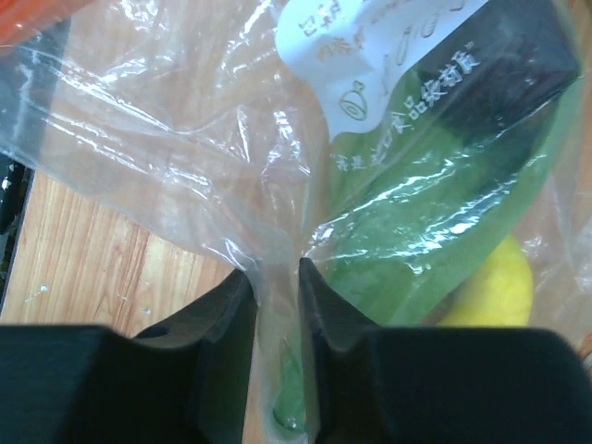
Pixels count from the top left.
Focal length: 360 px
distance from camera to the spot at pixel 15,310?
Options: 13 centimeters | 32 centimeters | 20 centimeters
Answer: 20 centimeters
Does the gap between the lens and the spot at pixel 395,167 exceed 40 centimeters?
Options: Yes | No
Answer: No
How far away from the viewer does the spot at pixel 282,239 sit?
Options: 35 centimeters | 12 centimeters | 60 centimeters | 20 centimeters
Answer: 20 centimeters
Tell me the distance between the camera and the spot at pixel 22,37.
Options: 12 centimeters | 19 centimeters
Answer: 19 centimeters
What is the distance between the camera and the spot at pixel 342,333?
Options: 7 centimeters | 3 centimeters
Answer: 7 centimeters
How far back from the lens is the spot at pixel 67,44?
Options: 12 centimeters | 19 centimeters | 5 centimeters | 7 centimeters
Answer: 19 centimeters
